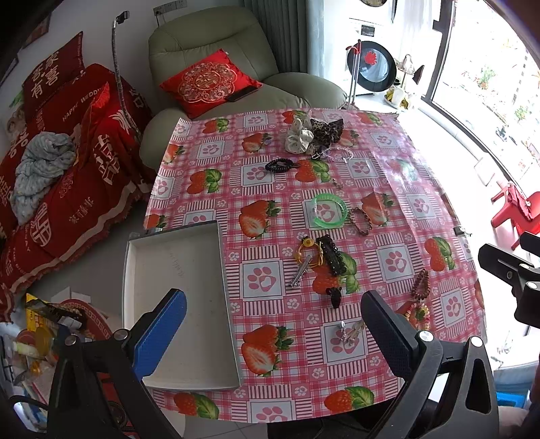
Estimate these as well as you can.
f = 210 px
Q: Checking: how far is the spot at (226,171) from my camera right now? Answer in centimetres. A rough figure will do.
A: 48
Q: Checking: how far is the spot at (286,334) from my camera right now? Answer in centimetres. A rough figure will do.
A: 30
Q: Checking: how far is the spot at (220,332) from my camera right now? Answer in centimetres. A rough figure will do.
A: 31
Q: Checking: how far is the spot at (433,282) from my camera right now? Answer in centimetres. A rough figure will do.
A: 31
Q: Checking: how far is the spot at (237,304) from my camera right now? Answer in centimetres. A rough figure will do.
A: 33
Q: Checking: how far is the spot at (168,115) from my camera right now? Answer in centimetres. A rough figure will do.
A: 81
